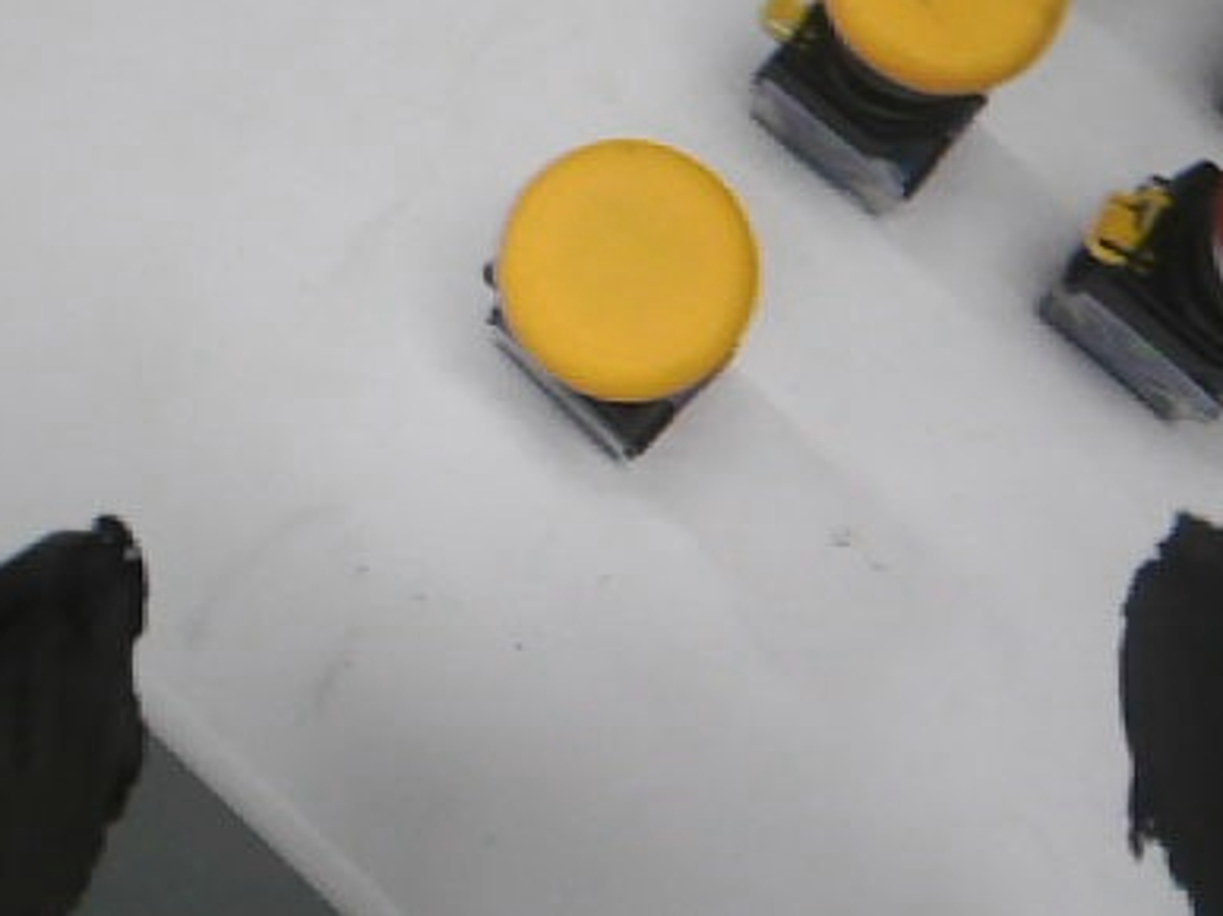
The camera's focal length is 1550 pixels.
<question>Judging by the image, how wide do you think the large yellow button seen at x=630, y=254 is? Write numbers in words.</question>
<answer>four centimetres</answer>
